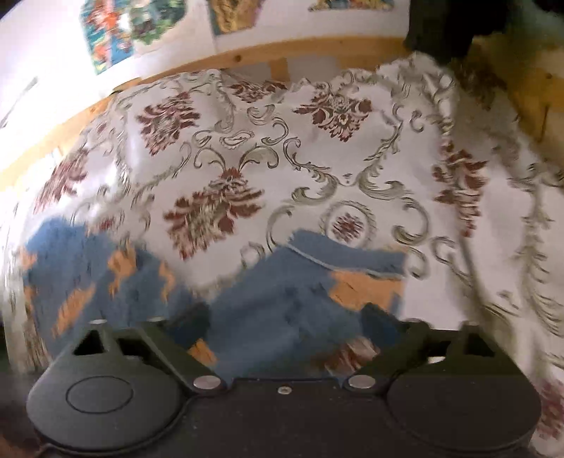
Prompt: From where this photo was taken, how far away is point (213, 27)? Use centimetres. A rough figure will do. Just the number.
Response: 57

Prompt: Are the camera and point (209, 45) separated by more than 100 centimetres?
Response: No

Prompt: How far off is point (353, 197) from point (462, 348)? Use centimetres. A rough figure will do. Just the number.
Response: 28

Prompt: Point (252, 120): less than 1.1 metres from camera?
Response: Yes

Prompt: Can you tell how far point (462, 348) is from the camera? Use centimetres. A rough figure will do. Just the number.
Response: 6

